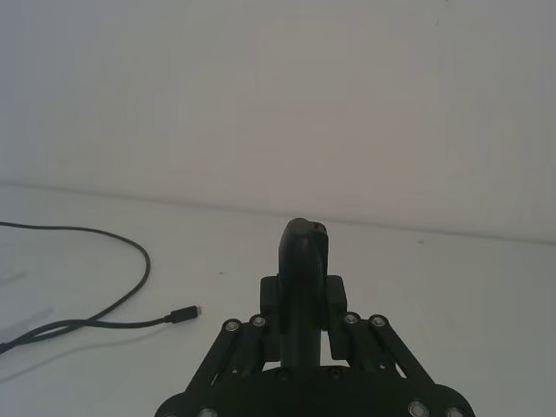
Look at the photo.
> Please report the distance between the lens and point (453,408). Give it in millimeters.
Roughly 97 millimeters.
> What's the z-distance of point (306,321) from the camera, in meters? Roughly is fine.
The camera is 0.15 meters from point (306,321).
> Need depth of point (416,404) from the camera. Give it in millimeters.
It's roughly 99 millimeters from the lens.
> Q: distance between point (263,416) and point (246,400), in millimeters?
Somewhere around 8 millimeters.
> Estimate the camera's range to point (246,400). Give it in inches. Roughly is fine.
The camera is 4 inches from point (246,400).
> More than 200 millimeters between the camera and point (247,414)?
No
